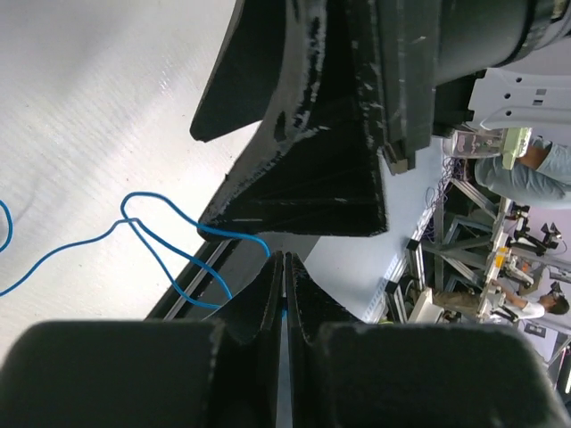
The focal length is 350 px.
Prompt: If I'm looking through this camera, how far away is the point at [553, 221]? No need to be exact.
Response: approx. 302 cm

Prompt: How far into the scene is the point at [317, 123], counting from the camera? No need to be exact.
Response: approx. 9 cm

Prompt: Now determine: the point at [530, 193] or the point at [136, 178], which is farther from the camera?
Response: the point at [530, 193]

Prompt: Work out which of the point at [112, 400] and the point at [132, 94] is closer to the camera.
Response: the point at [112, 400]

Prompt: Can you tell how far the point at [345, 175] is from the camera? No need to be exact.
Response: approx. 13 cm

